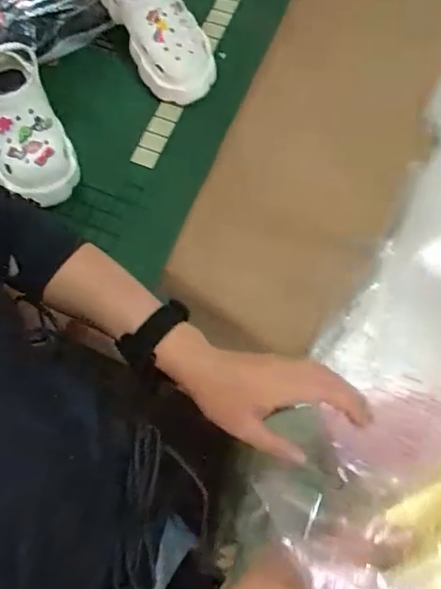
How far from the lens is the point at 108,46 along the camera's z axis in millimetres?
852

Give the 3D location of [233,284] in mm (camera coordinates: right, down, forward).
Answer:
(17, -15, 761)

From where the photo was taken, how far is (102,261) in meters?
0.462

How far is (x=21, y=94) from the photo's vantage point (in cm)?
72.8

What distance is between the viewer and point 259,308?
75.2cm

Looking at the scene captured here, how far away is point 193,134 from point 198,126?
1.6 cm

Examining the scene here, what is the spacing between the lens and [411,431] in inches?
25.38

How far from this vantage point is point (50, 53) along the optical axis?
32.76 inches

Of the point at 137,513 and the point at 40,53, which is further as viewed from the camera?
the point at 40,53

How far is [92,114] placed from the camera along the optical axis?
0.830m

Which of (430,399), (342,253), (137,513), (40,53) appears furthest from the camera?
(40,53)

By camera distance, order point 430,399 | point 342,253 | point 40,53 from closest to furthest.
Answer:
point 430,399 → point 342,253 → point 40,53

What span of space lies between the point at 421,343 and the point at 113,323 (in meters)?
0.421

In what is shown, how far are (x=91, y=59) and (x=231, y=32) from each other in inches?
9.40

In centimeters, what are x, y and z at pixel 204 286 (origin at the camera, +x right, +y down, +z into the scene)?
(-2.4, -1.2, 76.5)

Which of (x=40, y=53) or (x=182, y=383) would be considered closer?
(x=182, y=383)

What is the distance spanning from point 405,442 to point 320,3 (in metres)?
0.798

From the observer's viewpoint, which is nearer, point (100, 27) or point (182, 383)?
point (182, 383)

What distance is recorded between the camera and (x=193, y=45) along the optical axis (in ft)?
2.568

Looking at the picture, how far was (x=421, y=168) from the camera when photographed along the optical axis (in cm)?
81.0

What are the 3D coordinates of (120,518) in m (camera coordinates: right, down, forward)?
(-0.077, 0.170, 0.419)

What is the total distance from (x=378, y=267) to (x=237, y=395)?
1.213 feet

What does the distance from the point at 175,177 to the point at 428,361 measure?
428 millimetres
